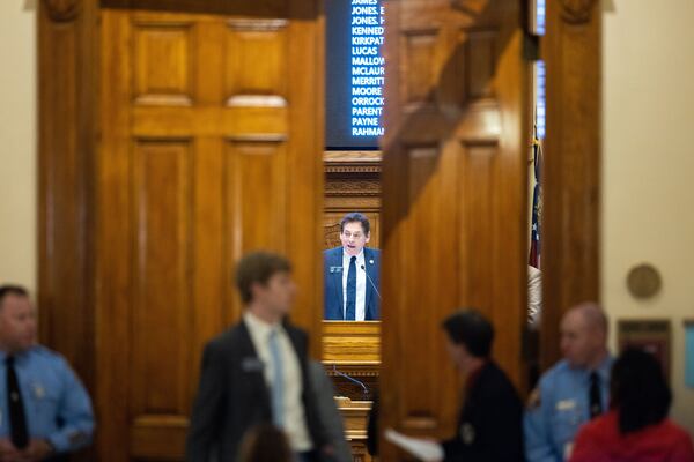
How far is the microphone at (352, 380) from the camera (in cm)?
1681.2
